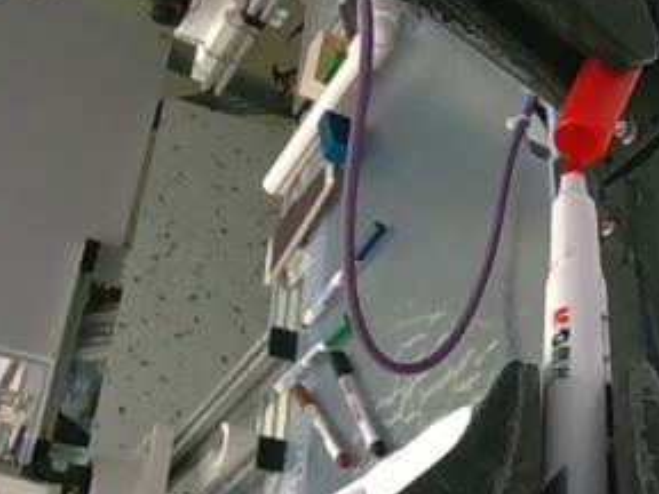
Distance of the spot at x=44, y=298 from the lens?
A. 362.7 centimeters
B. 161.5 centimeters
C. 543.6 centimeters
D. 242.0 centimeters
D.

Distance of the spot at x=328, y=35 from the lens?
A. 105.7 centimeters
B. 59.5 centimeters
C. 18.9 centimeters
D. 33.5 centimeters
A.

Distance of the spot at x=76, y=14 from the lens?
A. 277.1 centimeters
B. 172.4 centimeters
A.

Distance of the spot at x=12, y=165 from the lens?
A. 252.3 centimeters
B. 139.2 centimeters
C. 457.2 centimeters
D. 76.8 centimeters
A.

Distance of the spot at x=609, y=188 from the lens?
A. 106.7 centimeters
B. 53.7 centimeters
B.

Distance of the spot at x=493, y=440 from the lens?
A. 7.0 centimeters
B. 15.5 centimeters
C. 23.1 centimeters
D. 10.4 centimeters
D.

